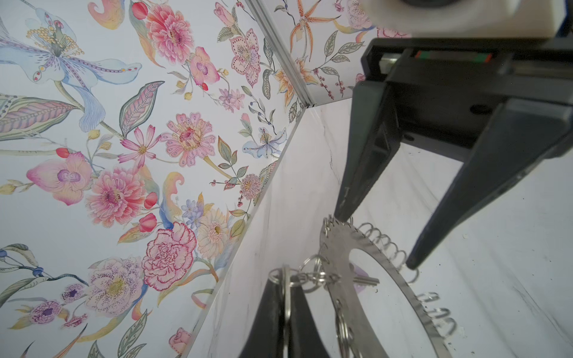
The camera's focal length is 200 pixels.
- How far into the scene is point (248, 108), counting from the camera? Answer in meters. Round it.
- 0.73m
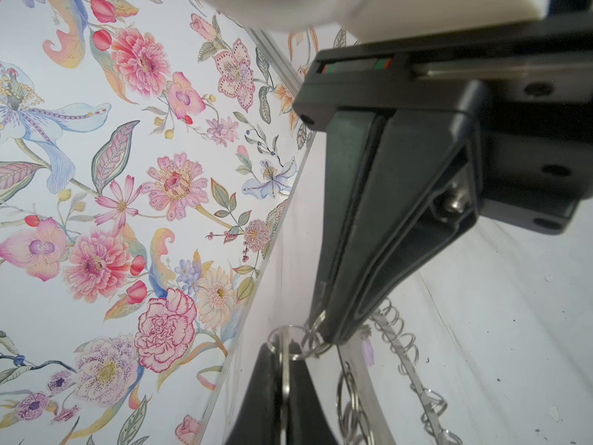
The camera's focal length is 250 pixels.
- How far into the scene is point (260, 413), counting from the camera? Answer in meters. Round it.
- 0.06m
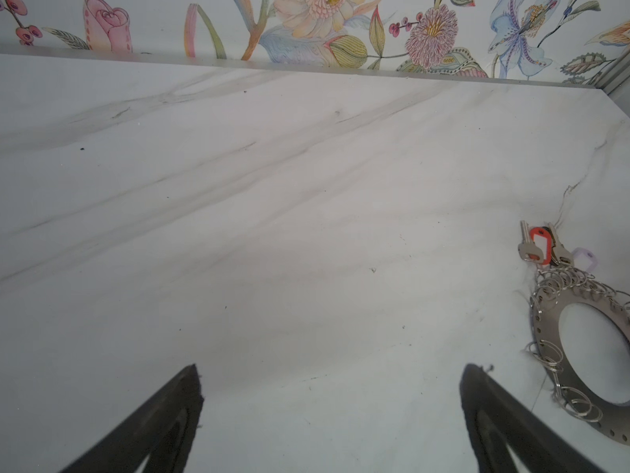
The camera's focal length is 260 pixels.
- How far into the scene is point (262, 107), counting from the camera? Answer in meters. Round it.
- 0.32m
